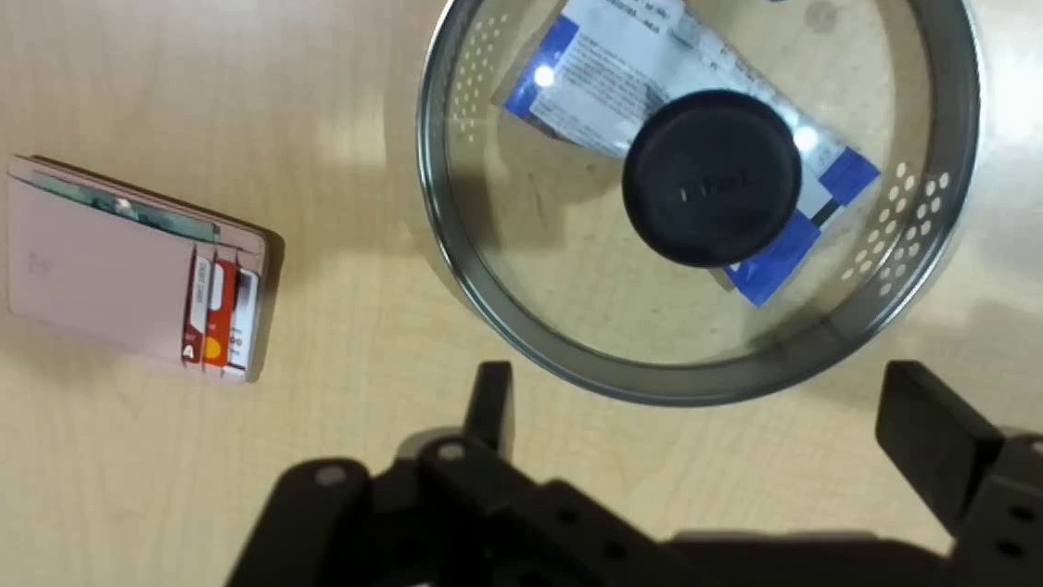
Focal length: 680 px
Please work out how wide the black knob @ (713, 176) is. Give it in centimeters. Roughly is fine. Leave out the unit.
5
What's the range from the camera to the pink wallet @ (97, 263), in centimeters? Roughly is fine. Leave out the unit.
30
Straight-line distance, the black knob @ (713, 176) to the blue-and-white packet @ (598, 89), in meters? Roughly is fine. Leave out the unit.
0.08
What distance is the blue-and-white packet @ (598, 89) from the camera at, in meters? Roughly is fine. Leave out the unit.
0.25
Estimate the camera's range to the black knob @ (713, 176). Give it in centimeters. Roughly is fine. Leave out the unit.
20
